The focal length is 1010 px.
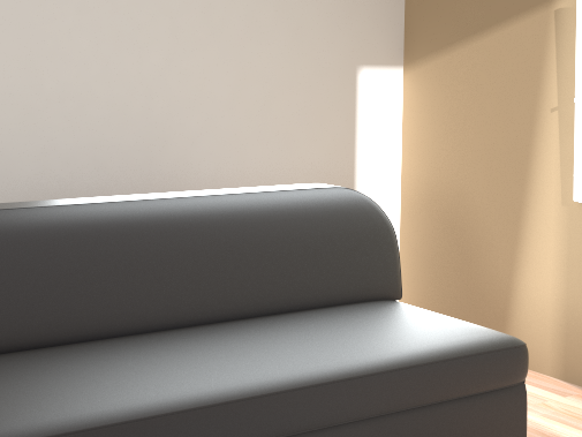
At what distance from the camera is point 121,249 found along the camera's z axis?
3.06 metres

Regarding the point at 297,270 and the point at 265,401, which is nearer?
the point at 265,401

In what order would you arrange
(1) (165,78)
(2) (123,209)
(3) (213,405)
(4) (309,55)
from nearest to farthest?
(3) (213,405)
(2) (123,209)
(1) (165,78)
(4) (309,55)

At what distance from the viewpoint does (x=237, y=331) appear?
122 inches

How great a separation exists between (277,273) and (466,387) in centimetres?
69

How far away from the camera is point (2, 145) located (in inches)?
149

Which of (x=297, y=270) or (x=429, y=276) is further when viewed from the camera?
(x=429, y=276)

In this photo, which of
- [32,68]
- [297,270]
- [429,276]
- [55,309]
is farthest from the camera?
[429,276]

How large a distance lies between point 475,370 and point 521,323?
1.56 metres

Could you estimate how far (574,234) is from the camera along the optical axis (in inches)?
168

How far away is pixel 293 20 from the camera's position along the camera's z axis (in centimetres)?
453

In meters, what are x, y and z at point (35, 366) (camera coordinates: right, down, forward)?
(-0.67, 0.39, 2.67)

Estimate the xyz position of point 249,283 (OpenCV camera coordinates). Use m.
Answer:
(-0.13, 0.20, 3.28)

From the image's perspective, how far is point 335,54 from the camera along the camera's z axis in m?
4.71

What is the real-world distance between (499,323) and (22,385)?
104 inches

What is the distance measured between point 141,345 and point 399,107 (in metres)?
2.46

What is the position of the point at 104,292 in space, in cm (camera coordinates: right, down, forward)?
(-55, 22, 298)

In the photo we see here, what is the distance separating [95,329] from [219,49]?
1.76 meters

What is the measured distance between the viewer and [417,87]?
4.90m

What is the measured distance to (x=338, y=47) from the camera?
185 inches

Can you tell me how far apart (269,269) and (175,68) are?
1.24 meters

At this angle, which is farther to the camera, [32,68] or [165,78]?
[165,78]

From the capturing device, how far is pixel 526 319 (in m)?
4.52
